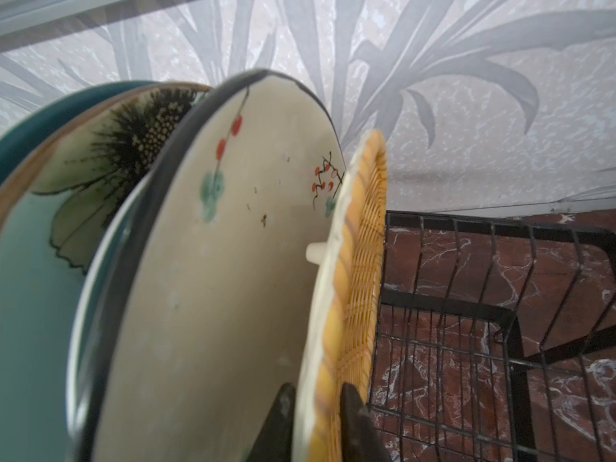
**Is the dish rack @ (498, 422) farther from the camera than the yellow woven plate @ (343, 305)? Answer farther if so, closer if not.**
farther

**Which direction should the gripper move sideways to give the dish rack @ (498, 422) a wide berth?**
left

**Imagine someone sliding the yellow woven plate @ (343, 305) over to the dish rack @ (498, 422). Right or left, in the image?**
right

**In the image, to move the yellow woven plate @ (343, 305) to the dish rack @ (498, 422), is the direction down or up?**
down

